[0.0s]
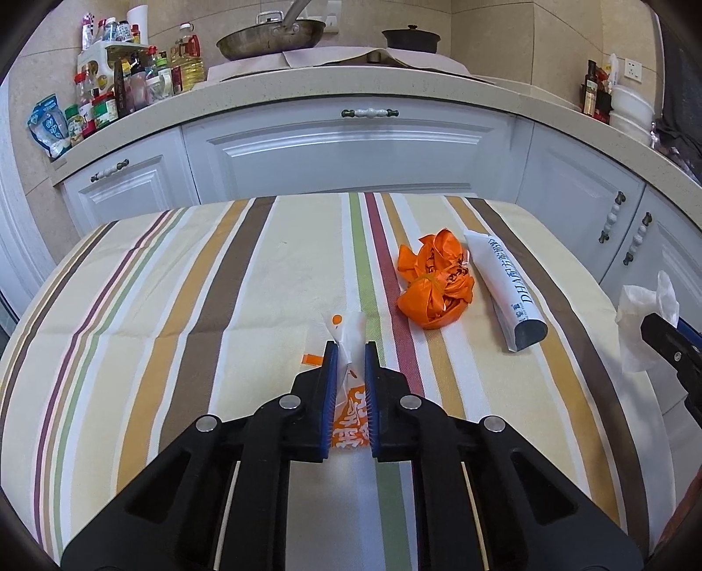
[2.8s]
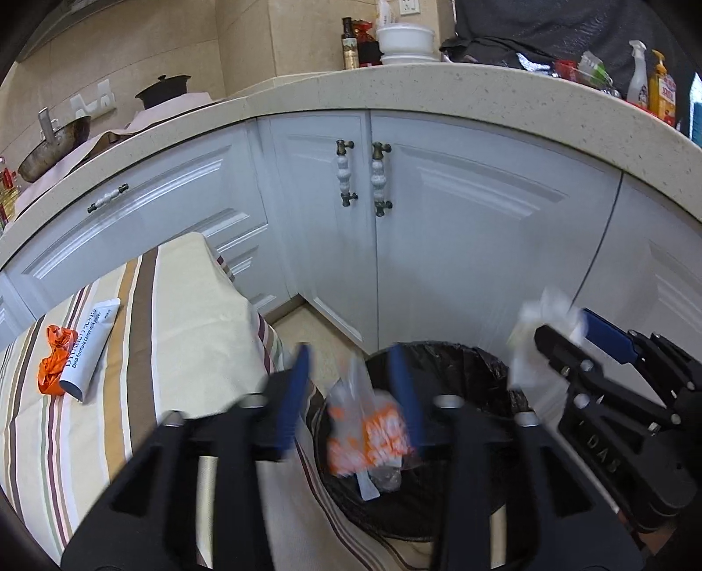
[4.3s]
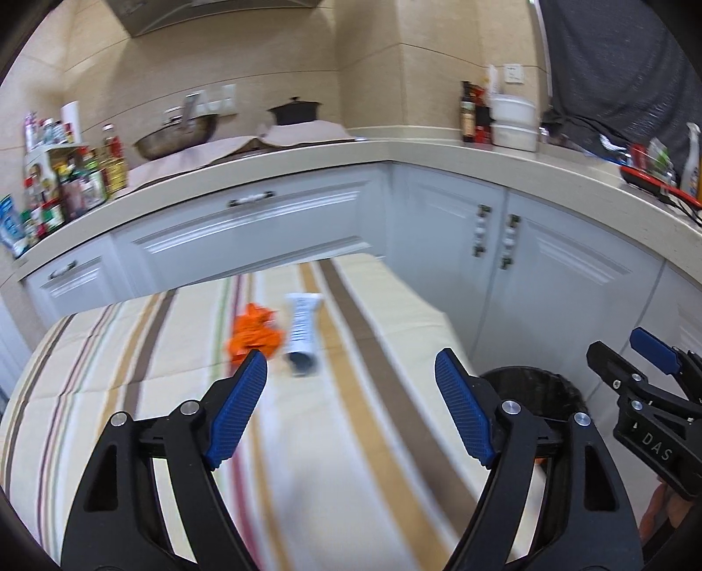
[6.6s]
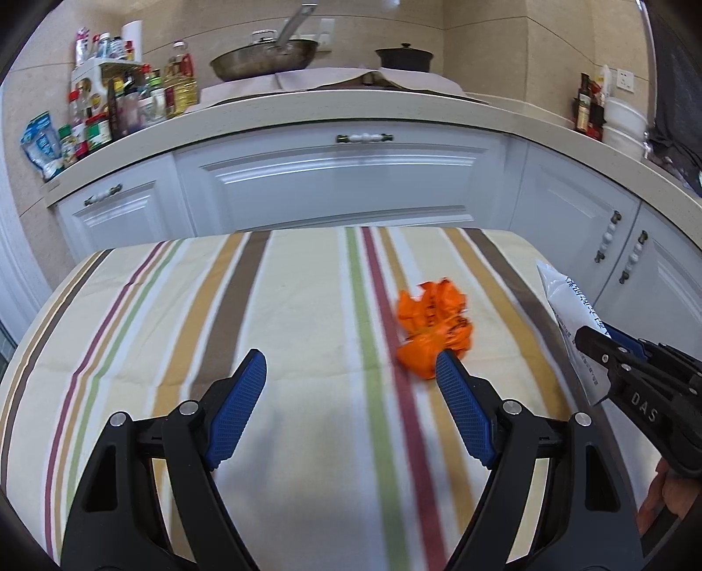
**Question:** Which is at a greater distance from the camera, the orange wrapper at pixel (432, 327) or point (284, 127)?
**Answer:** Point (284, 127).

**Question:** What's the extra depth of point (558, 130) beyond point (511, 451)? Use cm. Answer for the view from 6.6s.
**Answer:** 33.2 centimeters.

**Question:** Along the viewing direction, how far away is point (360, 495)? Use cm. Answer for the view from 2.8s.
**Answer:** 27.9 centimeters.

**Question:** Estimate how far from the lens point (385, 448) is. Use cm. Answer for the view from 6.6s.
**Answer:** 13.6 centimeters.

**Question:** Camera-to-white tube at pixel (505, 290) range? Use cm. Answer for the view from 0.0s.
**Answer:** 17.0 centimeters.

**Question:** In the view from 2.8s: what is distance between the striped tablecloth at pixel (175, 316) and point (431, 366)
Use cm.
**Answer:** 32.7 centimeters.

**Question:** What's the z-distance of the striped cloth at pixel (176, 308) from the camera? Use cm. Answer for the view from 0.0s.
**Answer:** 19.0 centimeters.

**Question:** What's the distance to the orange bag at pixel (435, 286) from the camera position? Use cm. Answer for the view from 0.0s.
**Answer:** 16.0 centimeters.

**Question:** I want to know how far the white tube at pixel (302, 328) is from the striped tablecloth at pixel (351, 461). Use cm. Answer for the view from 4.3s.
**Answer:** 13.8 centimeters.

